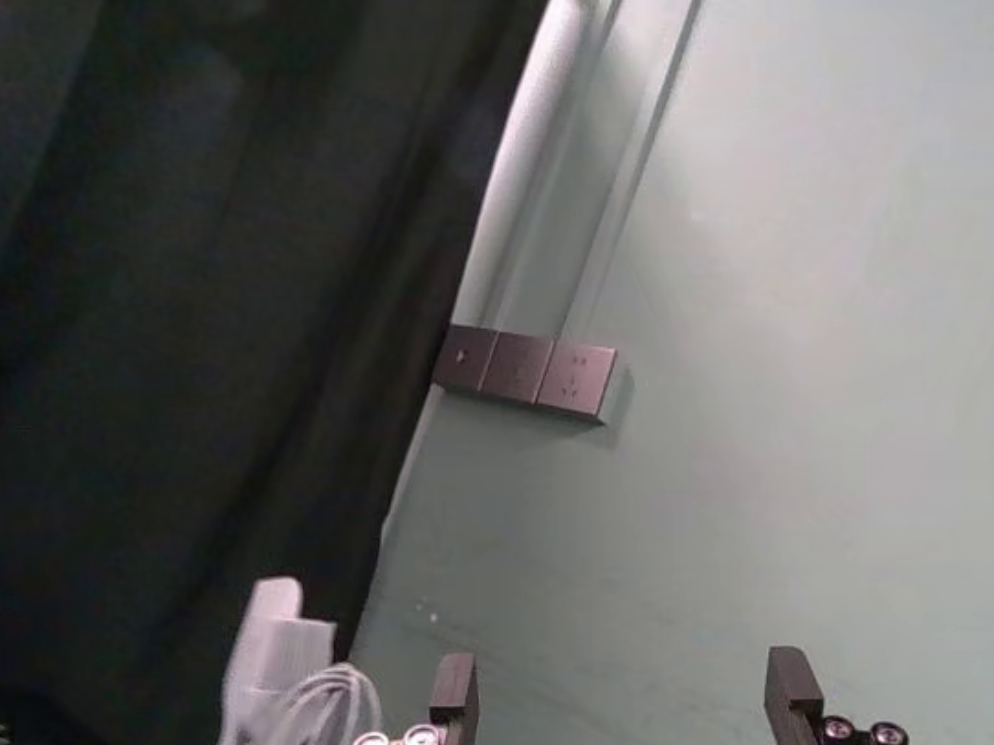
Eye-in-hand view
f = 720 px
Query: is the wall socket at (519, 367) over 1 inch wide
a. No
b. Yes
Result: b
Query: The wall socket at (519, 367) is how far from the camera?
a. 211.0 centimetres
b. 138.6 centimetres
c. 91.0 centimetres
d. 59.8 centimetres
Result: c
